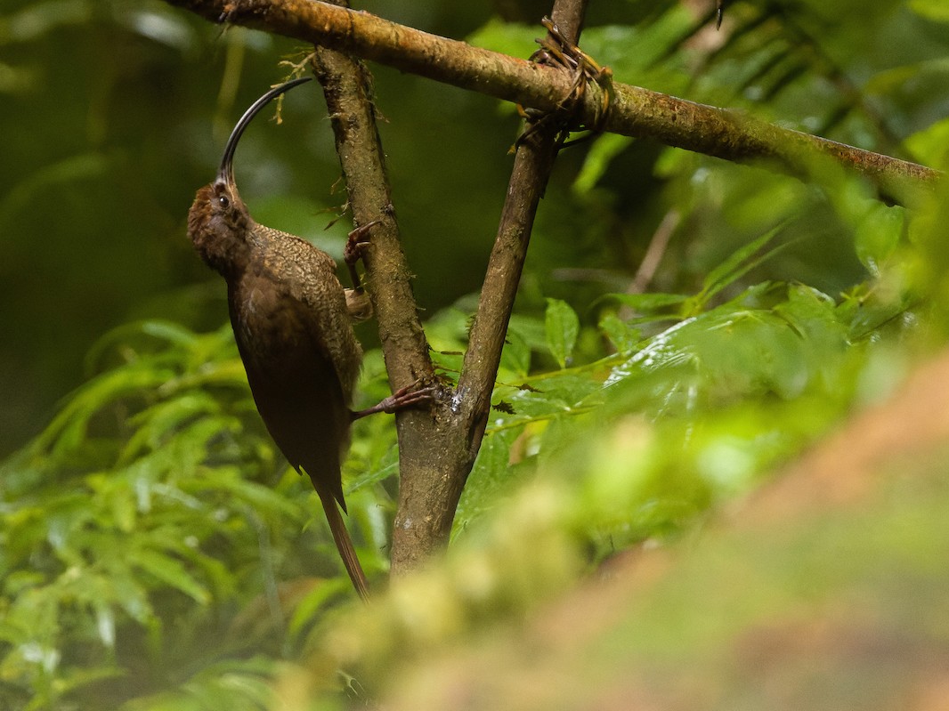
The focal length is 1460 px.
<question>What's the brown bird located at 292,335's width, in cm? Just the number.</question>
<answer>8.7</answer>
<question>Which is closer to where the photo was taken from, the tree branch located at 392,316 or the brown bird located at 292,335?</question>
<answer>tree branch</answer>
